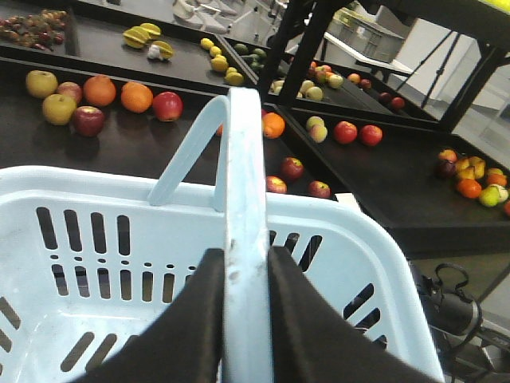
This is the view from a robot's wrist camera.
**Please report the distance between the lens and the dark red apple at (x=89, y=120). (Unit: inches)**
Its depth is about 40.0 inches.

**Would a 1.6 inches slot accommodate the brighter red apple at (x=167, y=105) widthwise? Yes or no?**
no

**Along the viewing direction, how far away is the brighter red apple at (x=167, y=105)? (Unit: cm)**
Around 122.1 centimeters.

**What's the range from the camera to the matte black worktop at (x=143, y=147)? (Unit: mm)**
1096 millimeters.

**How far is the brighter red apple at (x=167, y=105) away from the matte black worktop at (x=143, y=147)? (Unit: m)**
Approximately 0.191 meters.

